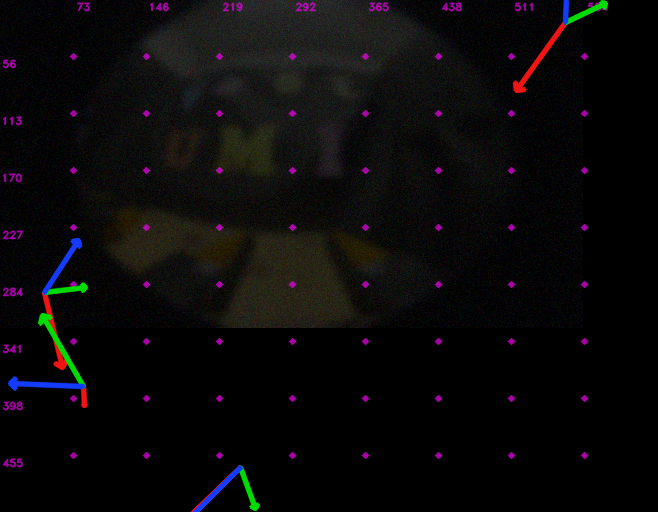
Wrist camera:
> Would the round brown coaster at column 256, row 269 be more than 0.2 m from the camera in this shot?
Yes.
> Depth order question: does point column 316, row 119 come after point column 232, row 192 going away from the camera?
Yes.
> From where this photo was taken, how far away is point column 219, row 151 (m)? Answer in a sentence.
The distance from the camera to point column 219, row 151 is 0.800 m.
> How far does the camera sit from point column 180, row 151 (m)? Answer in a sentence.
The camera sees point column 180, row 151 at a depth of 0.801 m.
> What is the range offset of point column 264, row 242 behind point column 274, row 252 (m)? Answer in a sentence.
The additional distance from the camera to point column 264, row 242, beyond point column 274, row 252, is 0.090 m.
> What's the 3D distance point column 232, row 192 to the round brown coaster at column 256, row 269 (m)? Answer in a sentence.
Measured in 3D, the distance from point column 232, row 192 to the round brown coaster at column 256, row 269 is 0.487 m.
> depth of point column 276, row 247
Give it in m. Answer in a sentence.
The camera is separated from point column 276, row 247 by 0.528 m.
